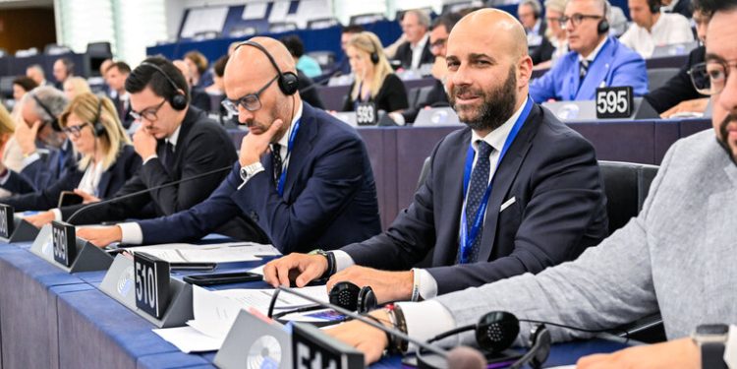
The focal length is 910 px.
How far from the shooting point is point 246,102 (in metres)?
2.60

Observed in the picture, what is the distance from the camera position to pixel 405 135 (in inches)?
182

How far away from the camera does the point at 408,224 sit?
7.13 ft

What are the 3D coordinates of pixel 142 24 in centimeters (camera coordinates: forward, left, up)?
(1705, 424, 301)

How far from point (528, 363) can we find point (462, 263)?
78 centimetres

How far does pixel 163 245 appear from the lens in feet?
8.84

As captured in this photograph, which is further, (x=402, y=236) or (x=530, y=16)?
(x=530, y=16)

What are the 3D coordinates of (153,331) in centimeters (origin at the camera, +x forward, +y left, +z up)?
(152, 36, -24)

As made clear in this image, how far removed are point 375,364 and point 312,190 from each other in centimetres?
134

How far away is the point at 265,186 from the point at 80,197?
4.37ft

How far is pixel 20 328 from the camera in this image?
7.60 feet

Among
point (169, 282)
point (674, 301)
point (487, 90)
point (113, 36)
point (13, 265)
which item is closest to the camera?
point (674, 301)

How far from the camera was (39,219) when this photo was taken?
3.14m

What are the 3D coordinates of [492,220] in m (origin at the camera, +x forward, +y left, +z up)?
(1.87, -0.26, -0.07)

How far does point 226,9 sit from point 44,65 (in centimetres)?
384

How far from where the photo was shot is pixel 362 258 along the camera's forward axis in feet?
6.74

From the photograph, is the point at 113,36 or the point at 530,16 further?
the point at 113,36

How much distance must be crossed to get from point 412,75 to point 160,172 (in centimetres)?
489

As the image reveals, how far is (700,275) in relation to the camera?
122 centimetres

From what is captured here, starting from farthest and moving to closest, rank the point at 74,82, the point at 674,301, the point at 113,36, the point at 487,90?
the point at 113,36 → the point at 74,82 → the point at 487,90 → the point at 674,301

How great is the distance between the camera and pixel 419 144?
4.52 m

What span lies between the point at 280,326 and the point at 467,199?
0.88 meters

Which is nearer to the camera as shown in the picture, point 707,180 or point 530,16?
point 707,180
